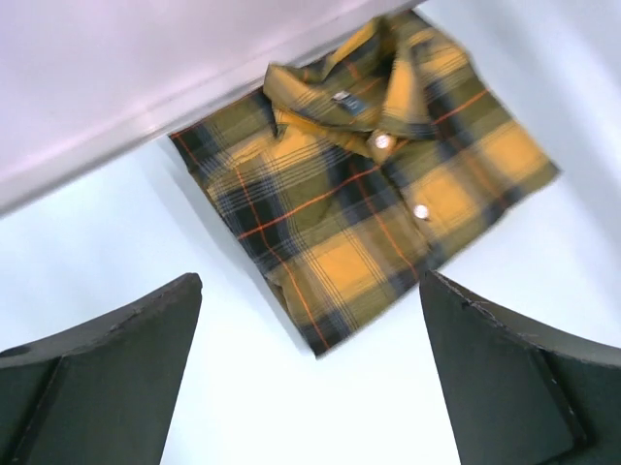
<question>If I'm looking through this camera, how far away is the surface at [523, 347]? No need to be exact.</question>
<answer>I'd say 78 millimetres.</answer>
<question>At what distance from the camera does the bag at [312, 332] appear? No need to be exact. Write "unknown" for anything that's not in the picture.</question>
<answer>unknown</answer>
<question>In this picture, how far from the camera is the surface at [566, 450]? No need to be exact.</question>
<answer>Depth: 69 millimetres.</answer>
